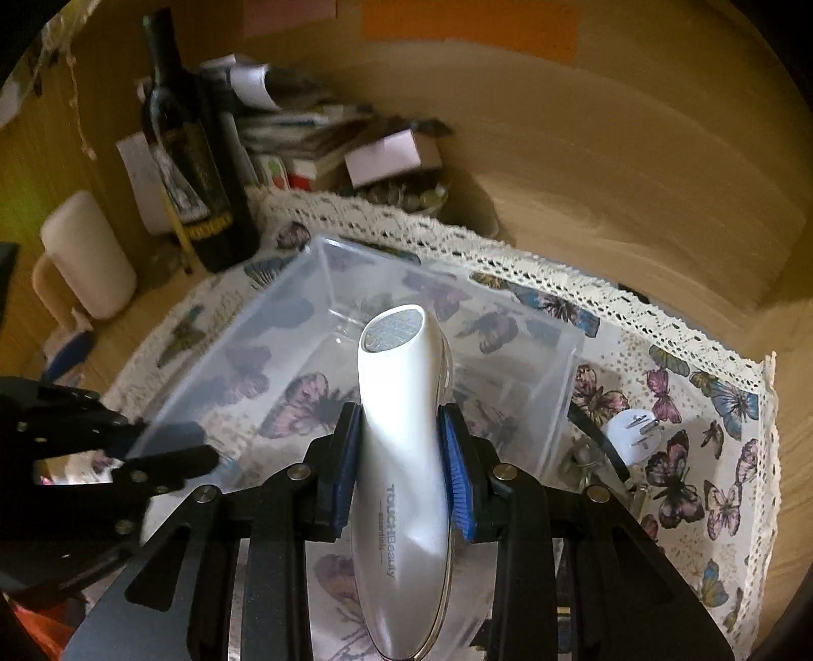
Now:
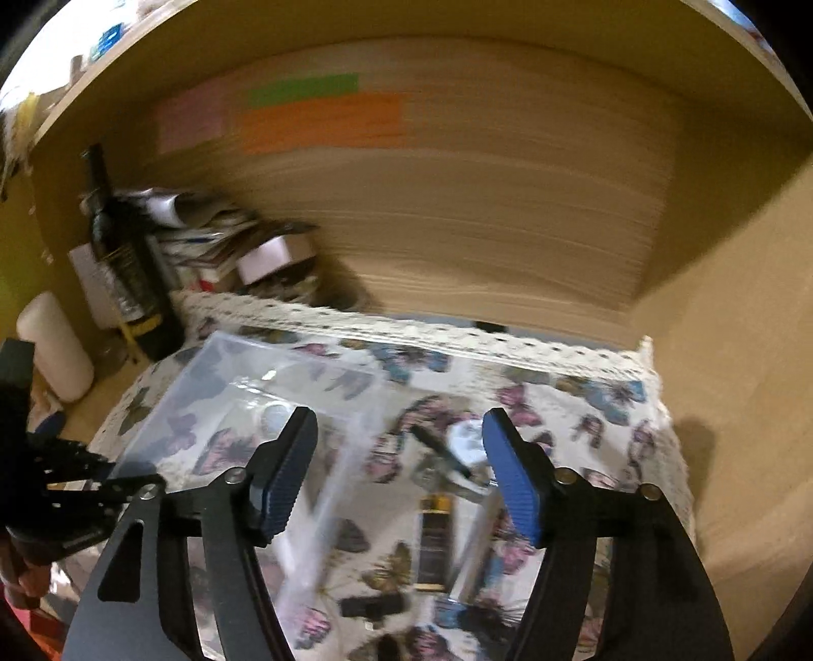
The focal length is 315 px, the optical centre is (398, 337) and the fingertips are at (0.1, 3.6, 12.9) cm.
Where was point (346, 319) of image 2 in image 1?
[485, 247]
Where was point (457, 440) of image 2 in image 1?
[617, 429]
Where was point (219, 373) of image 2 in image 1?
[308, 294]
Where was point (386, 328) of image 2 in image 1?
[533, 269]
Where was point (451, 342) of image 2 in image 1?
[603, 303]
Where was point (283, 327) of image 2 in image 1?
[400, 246]
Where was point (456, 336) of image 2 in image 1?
[609, 297]
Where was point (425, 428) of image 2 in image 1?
[579, 407]
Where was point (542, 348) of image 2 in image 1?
[685, 333]
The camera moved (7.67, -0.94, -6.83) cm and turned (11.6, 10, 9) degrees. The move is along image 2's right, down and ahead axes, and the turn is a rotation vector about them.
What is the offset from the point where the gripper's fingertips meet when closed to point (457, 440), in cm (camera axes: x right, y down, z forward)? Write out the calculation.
Same point in image 1: (617, 429)
Lens distortion: too large to triangulate
Estimated depth ~ 23.2 cm
Right of the camera ~ 4.6 cm
Down from the camera ~ 8.0 cm
Offset = (right, down, depth) - fingertips = (4.6, 8.0, 23.2) - (0.1, 3.6, 12.9) = (4.5, 4.4, 10.3) cm
Is that point where the fingertips would close? no
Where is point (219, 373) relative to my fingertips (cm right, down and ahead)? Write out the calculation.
Same point in image 1: (308, 294)
Lens distortion: too large to triangulate
Estimated depth ~ 26.0 cm
Right of the camera ~ -16.8 cm
Down from the camera ~ 3.4 cm
Offset = (right, down, depth) - fingertips = (-16.8, 3.4, 26.0) - (0.1, 3.6, 12.9) = (-16.9, -0.2, 13.1) cm
Is that point where the fingertips would close? no
